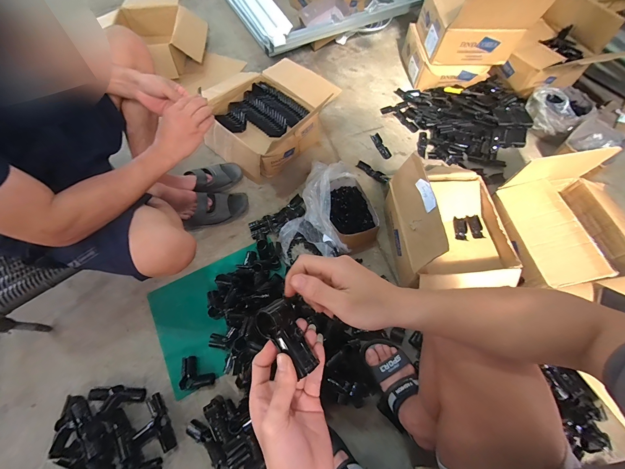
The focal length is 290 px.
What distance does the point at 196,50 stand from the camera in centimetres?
126.6

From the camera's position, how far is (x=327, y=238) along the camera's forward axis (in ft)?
2.813

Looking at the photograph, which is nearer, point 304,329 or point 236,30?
point 304,329

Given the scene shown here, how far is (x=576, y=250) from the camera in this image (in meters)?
0.735

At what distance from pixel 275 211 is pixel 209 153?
0.361 m

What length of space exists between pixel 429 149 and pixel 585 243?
21.73 inches

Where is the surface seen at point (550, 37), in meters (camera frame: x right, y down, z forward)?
(0.977, -0.810, 1.174)

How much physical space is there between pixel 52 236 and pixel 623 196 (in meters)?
1.633

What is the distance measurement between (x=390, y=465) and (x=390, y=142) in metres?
1.002

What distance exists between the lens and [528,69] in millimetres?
1111

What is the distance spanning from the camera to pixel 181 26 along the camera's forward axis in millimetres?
1211

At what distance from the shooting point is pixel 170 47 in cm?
119.7

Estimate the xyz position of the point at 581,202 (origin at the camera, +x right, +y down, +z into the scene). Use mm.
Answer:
(811, -95, 861)

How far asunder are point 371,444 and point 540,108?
49.06 inches

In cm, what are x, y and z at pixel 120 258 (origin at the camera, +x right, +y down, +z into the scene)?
(-36.9, 4.6, 54.8)

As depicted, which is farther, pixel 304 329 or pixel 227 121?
pixel 227 121

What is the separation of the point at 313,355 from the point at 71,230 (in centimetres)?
52.0

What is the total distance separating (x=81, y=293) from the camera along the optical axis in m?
0.862

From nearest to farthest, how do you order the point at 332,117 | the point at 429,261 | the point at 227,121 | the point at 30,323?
the point at 429,261 → the point at 30,323 → the point at 227,121 → the point at 332,117

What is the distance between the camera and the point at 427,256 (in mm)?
677

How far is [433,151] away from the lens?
106.8 centimetres

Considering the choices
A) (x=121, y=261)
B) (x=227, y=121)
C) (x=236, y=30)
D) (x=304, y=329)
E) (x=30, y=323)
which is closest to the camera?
(x=304, y=329)

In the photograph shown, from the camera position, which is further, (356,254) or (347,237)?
(356,254)
